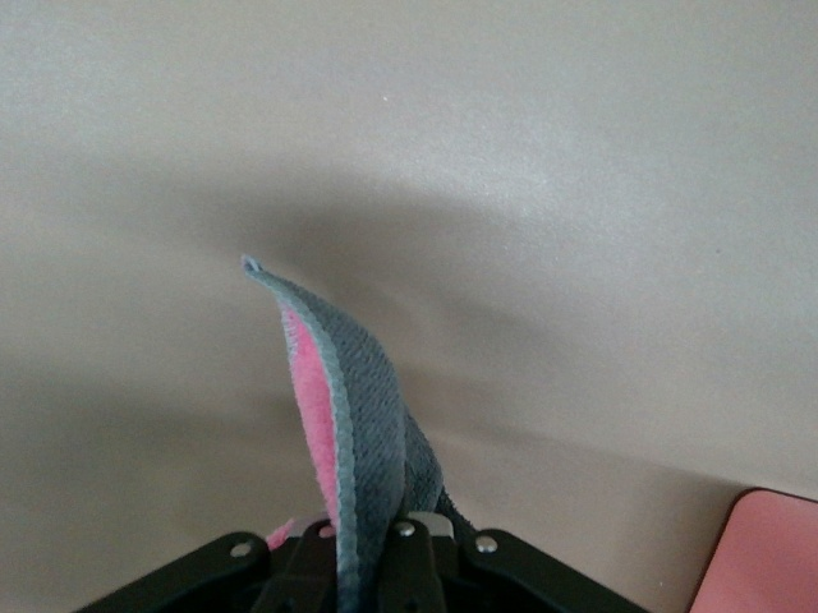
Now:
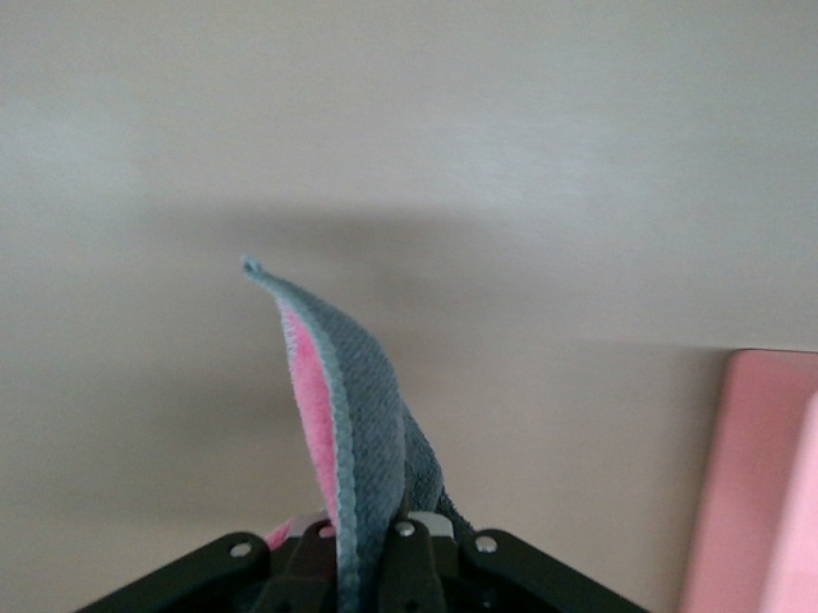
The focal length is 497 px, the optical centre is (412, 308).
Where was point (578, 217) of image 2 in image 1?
[542, 226]
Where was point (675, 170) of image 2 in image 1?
[717, 177]
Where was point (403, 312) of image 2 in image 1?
[224, 330]
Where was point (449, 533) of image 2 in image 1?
on the gripper
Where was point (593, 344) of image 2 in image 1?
[530, 439]
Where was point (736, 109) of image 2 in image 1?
out of view
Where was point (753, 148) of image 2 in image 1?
out of view
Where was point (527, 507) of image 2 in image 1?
out of view
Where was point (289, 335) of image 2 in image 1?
moved
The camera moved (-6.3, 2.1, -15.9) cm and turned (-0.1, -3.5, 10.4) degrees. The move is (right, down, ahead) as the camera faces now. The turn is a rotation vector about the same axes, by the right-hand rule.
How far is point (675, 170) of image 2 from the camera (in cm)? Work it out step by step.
In image 1: (717, 177)
Lens distortion: small
With the camera's turn undone = (717, 177) rotated by (0.1, 3.5, -10.4) degrees = (730, 113)
Shift in y = 113 - 170 = -57 px
Pixels from centre = 113 - 308 = -195 px
Depth = (focal length · move down - pixels from centre · move ahead) / shift = (497 · 2.1 - (-195) · (-15.9)) / (-57) = (1043.7 - 3100.5) / (-57) = -2056.8 / (-57) = 36.1 cm
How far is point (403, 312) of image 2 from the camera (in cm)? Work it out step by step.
In image 1: (224, 330)
Lens distortion: small
With the camera's turn undone = (224, 330) rotated by (0.1, 3.5, -10.4) degrees = (265, 359)
Shift in x = 265 - 403 = -138 px
Pixels from centre = 265 - 412 = -147 px
Depth = (focal length · move right - pixels from centre · move ahead) / shift = (497 · (-6.3) - (-147) · (-15.9)) / (-138) = (-3131.1 - 2337.3) / (-138) = -5468.4 / (-138) = 39.6 cm
